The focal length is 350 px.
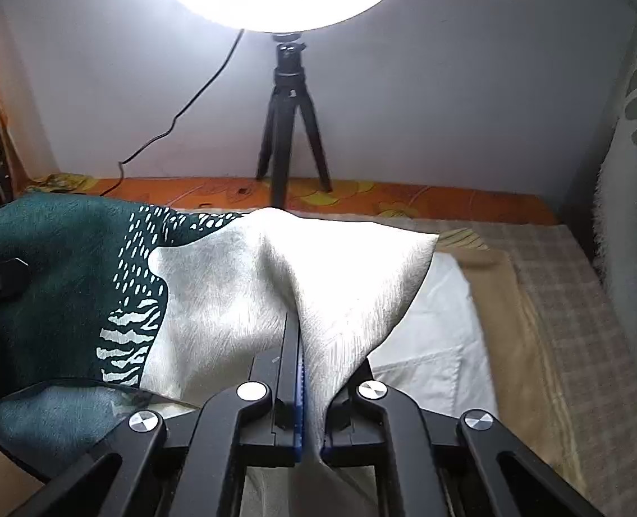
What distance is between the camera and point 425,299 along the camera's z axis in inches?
11.13

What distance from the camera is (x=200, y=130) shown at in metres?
0.434

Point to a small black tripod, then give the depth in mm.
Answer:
(284, 124), 346 mm

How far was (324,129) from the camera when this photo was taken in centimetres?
44.5

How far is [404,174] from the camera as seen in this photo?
1.648 feet

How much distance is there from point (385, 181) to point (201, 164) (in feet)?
0.906

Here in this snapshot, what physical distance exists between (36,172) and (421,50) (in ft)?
2.096

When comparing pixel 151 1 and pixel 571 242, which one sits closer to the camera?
pixel 151 1

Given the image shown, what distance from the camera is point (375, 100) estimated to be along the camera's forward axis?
0.420m

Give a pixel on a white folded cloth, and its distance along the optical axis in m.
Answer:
(436, 329), 0.256 m

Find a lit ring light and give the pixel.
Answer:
(282,1)

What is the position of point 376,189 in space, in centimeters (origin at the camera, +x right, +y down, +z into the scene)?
(8.5, -10.0, 48.5)

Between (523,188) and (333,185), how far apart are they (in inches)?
14.04

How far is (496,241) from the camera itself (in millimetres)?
422

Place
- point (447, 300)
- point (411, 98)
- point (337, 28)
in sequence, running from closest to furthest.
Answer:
point (447, 300) < point (337, 28) < point (411, 98)

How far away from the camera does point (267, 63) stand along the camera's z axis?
1.249 ft

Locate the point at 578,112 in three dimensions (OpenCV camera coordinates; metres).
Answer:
(0.443, -0.235, 0.414)

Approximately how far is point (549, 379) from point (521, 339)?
56mm

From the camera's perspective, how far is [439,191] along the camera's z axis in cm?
50.2
